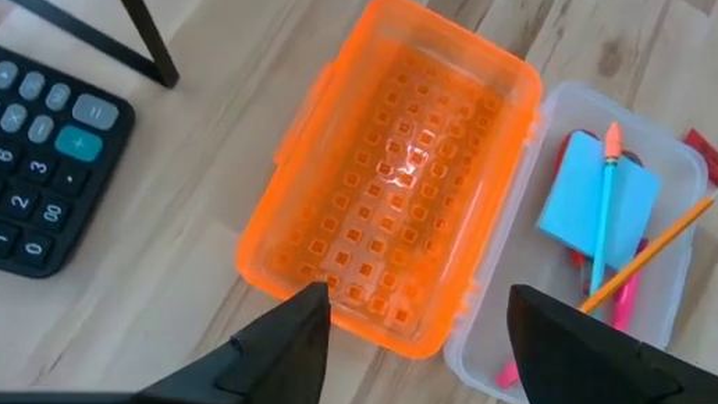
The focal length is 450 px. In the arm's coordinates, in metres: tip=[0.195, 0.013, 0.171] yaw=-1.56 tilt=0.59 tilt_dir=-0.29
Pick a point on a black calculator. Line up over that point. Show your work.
Black calculator: pixel (36, 128)
Spot straight below the gripper: (350, 318)
Gap right in the image: about -0.187 m
Gap up in the image: about 0.109 m
Image right, in the arm's axes = (cos(yaw), sin(yaw)) = (cos(-1.56), sin(-1.56)) = (0.011, -1.000)
Image up, in the arm's axes = (-sin(yaw), cos(yaw)) = (1.000, 0.011)
Move = gap right * image right + gap up * image up = -0.187 * (0.011, -1.000) + 0.109 * (1.000, 0.011) = (0.107, 0.188) m
New position = tip + move = (0.195, 0.013) + (0.107, 0.188) = (0.302, 0.201) m
Length of the move = sqrt(0.107^2 + 0.188^2) = 0.216 m
Lined up to begin with (within 0.02 m)? 0.216 >= 0.02, so no
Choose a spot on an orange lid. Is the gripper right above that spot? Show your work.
Orange lid: pixel (376, 212)
Spot straight below the gripper: (350, 318)
Gap right in the image: about 0.019 m
Gap up in the image: about 0.072 m
Image right, in the arm's axes = (cos(yaw), sin(yaw)) = (cos(-1.56), sin(-1.56)) = (0.011, -1.000)
Image up, in the arm's axes = (-sin(yaw), cos(yaw)) = (1.000, 0.011)
Move = gap right * image right + gap up * image up = 0.019 * (0.011, -1.000) + 0.072 * (1.000, 0.011) = (0.072, -0.018) m
New position = tip + move = (0.195, 0.013) + (0.072, -0.018) = (0.267, -0.005) m
Length of the move = sqrt(0.072^2 + (-0.018)^2) = 0.074 m
Lined up (within 0.02 m)? 0.074 >= 0.02, so no
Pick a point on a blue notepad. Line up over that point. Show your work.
Blue notepad: pixel (568, 219)
Spot straight below the gripper: (350, 318)
Gap right in the image: about 0.148 m
Gap up in the image: about 0.066 m
Image right, in the arm's axes = (cos(yaw), sin(yaw)) = (cos(-1.56), sin(-1.56)) = (0.011, -1.000)
Image up, in the arm's axes = (-sin(yaw), cos(yaw)) = (1.000, 0.011)
Move = gap right * image right + gap up * image up = 0.148 * (0.011, -1.000) + 0.066 * (1.000, 0.011) = (0.068, -0.147) m
New position = tip + move = (0.195, 0.013) + (0.068, -0.147) = (0.263, -0.134) m
Length of the move = sqrt(0.068^2 + (-0.147)^2) = 0.162 m
Lined up to begin with (within 0.02 m)? 0.162 >= 0.02, so no
